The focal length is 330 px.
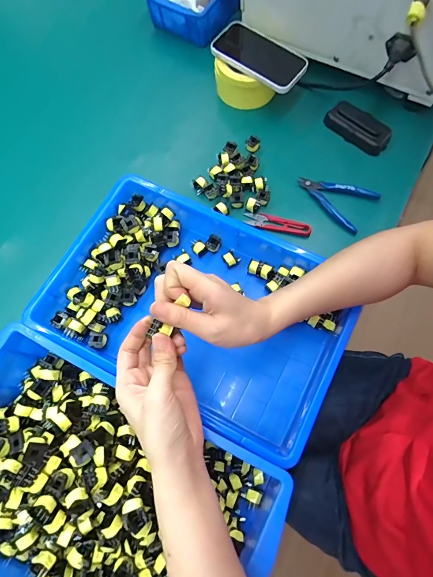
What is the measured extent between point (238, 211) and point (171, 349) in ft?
0.947

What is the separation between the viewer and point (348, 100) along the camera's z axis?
1.786 ft

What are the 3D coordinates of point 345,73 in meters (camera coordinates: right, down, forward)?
(0.213, -0.352, 0.550)

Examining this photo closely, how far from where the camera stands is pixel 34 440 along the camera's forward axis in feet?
1.079

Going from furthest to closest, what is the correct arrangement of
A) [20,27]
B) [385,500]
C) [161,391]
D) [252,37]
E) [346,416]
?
1. [20,27]
2. [252,37]
3. [346,416]
4. [385,500]
5. [161,391]

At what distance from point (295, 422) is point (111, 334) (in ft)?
0.884

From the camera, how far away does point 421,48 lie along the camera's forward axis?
0.474 meters

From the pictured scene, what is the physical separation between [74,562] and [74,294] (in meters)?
0.298

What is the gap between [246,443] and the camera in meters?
0.347

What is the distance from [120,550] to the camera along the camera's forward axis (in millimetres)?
335

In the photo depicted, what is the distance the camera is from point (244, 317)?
1.003ft

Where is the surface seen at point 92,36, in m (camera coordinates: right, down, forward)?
(-0.276, -0.568, 0.800)

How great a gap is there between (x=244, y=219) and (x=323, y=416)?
322 mm

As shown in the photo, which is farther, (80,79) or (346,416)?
(80,79)

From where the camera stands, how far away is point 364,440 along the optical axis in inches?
17.80

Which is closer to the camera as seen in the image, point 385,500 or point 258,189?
point 385,500

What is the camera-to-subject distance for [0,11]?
80.1cm

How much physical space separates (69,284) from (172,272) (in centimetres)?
23.5

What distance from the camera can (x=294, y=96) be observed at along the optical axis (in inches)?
23.26

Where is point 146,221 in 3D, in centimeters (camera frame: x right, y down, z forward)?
(-9.9, -9.6, 49.3)

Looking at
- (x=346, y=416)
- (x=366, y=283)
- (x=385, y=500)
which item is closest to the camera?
(x=366, y=283)

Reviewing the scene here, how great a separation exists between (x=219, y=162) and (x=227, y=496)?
465 mm

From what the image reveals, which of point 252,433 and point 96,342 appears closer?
point 252,433
